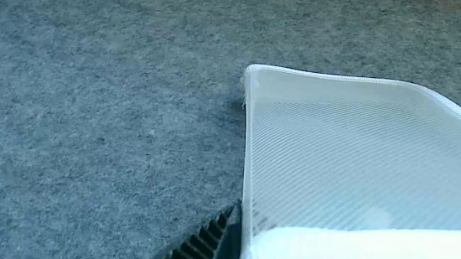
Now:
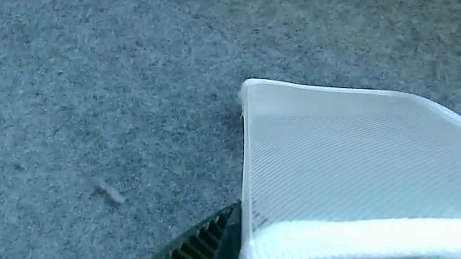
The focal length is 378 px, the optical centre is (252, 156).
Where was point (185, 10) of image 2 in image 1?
[69, 64]
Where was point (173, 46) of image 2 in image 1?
[54, 98]
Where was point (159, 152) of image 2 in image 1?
[33, 208]
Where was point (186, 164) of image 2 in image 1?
[67, 217]
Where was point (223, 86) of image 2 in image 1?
[111, 129]
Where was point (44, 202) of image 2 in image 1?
out of view
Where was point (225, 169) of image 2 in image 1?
[116, 215]
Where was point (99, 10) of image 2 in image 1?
out of view
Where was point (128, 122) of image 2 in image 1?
out of view
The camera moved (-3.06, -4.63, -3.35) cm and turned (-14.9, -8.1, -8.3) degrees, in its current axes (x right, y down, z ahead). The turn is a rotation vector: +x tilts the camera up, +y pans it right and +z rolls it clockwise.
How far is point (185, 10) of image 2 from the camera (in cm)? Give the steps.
In image 1: (69, 64)
Lens distortion: small
Without the rotation = (69, 64) rotated by (14.9, 8.1, 8.3) degrees = (138, -65)
Parallax in y = -65 - 10 = -75 px
Pixels from centre = -65 - 156 = -221 px
Depth = (focal length × move down - pixels from centre × move ahead) / parallax = (378 × (-4.63) - (-221) × (-3.35)) / (-75) = (-1750.14 - 740.35) / (-75) = -2490.49 / (-75) = 33.2 cm
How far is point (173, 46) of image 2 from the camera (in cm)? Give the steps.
In image 1: (54, 98)
Lens distortion: small
Without the rotation = (54, 98) rotated by (14.9, 8.1, 8.3) degrees = (122, -28)
Parallax in y = -28 - 46 = -74 px
Pixels from centre = -28 - 156 = -184 px
Depth = (focal length × move down - pixels from centre × move ahead) / parallax = (378 × (-4.63) - (-184) × (-3.35)) / (-74) = (-1750.14 - 616.4) / (-74) = -2366.54 / (-74) = 32.0 cm
